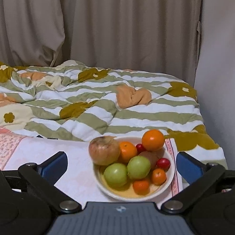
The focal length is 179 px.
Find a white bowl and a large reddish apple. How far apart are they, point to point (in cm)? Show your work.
White bowl: pixel (168, 179), depth ≈ 37.7 cm
Large reddish apple: pixel (104, 150), depth ≈ 37.7 cm
Gap in the image plane ≈ 16.2 cm
Depth gap = 37.7 - 37.7 = 0.0 cm
Distance = √(gap in the image plane² + depth gap²) = √(16.2² + 0.0²) = 16.2 cm
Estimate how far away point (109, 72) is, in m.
1.34
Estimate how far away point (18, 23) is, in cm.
122.4
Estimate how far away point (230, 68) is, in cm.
84.3
